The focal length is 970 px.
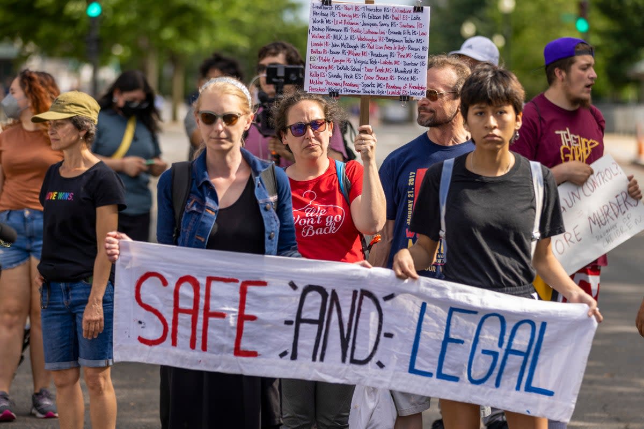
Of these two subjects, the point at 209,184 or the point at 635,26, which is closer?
the point at 209,184

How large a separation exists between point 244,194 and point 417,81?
1171mm

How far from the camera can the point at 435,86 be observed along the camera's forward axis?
4.90m

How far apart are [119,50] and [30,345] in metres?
40.0

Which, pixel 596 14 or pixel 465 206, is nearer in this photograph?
pixel 465 206

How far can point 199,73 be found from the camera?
8.60 metres

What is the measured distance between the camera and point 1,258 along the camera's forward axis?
6184 mm

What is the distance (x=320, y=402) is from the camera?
474 cm

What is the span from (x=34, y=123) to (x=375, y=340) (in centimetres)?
324

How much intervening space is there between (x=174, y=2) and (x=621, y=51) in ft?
64.4

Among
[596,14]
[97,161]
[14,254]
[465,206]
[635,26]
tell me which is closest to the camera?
[465,206]

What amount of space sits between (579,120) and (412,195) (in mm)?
1382

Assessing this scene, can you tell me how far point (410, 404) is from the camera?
15.7 feet

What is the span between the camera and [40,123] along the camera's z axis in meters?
6.11

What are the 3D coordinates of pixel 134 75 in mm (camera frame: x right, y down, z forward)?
(-1380, -1027, 7176)

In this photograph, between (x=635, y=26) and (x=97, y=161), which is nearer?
(x=97, y=161)

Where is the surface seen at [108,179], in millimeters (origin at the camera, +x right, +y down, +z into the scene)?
(-1081, -178, 4918)

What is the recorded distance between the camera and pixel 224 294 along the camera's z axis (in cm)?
429

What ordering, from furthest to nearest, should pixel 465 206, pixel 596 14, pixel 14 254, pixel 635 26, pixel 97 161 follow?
pixel 596 14 > pixel 635 26 > pixel 14 254 > pixel 97 161 > pixel 465 206

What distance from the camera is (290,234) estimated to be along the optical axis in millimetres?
4242

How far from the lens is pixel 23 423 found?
235 inches

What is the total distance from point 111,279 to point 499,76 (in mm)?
2244

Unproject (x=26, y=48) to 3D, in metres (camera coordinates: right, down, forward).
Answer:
(-12.88, -7.23, 42.34)
